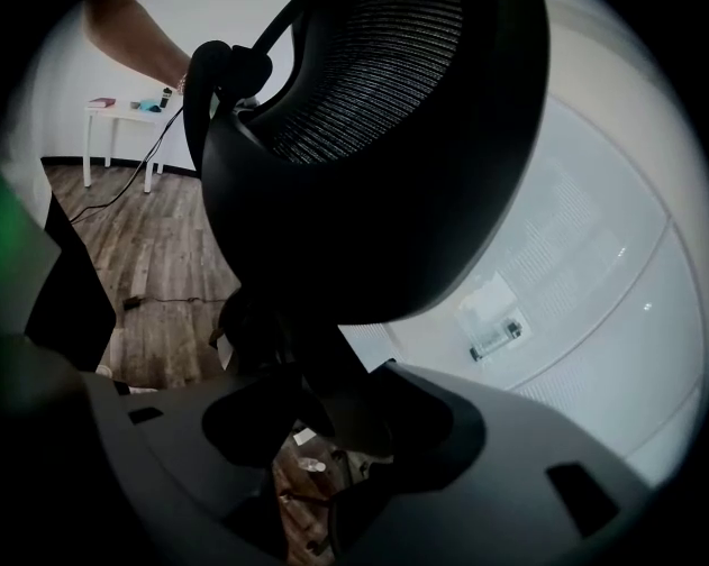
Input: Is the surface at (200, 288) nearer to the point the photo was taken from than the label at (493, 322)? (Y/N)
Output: N
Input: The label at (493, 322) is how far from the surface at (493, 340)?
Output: About 8.8 centimetres, straight-line.
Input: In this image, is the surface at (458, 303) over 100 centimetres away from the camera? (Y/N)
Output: N
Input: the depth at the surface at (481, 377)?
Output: Around 65.9 centimetres.
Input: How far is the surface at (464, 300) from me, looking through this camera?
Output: 78.6 centimetres, roughly.
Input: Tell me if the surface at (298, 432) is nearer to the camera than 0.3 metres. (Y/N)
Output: N
